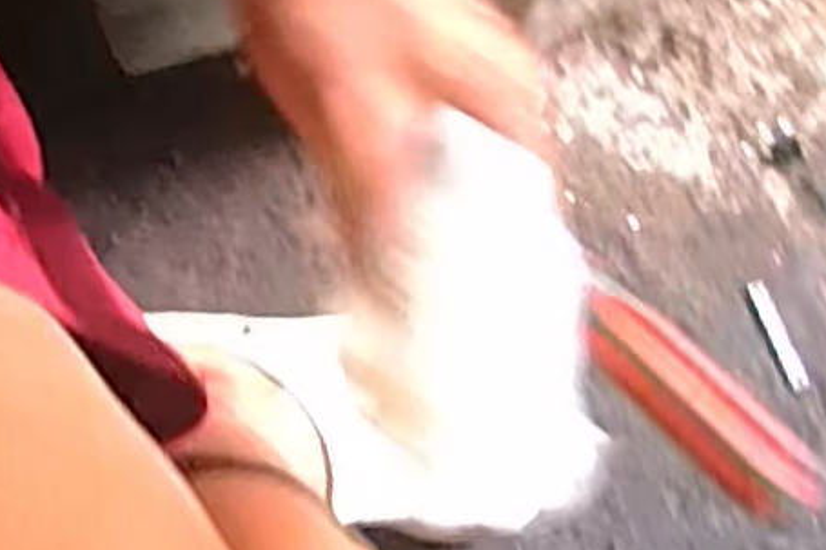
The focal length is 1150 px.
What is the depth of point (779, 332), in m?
0.674
